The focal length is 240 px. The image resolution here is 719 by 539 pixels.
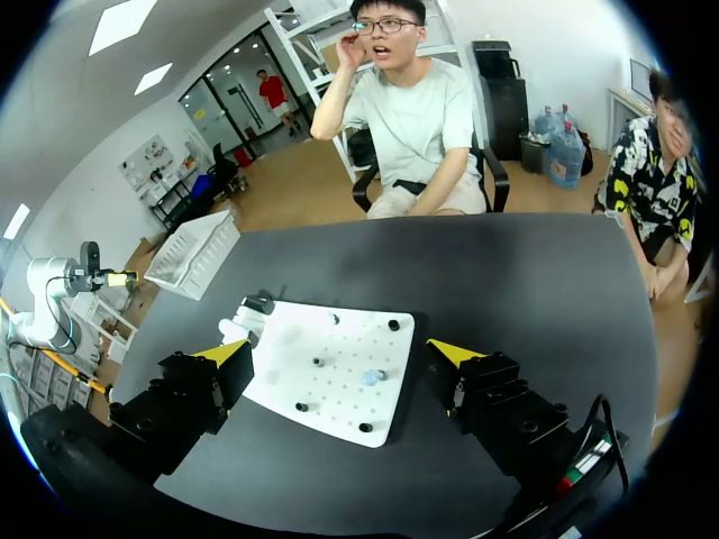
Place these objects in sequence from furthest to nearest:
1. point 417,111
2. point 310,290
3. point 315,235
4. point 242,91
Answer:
point 242,91, point 417,111, point 315,235, point 310,290

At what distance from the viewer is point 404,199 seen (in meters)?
0.757

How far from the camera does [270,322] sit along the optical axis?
34.8 cm

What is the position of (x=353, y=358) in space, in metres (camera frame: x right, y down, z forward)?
(0.008, 0.113, 0.262)

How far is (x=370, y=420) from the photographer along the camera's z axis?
20.7 centimetres

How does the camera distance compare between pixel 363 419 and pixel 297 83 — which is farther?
pixel 297 83

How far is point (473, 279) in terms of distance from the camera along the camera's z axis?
0.275 m

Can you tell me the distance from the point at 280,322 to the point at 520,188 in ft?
5.739

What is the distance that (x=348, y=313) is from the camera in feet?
1.010

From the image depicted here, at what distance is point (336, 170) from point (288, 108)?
75.87 inches

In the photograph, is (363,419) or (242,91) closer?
(363,419)

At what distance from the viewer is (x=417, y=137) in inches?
25.17

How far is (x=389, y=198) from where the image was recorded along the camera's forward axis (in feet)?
2.557

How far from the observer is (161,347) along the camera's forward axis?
429mm

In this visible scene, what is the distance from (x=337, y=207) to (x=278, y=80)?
2777 millimetres

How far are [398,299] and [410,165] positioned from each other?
24.44 inches

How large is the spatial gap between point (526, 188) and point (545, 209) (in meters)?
0.262

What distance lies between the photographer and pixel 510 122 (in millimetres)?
1282

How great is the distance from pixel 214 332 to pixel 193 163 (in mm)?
4529

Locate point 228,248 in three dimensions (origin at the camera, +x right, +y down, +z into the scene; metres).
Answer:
(-0.306, -0.035, 0.564)

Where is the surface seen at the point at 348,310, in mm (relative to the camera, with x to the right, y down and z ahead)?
(3, 64, 311)

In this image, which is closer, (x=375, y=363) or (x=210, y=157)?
(x=375, y=363)

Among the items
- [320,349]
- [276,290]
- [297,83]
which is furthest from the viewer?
[297,83]
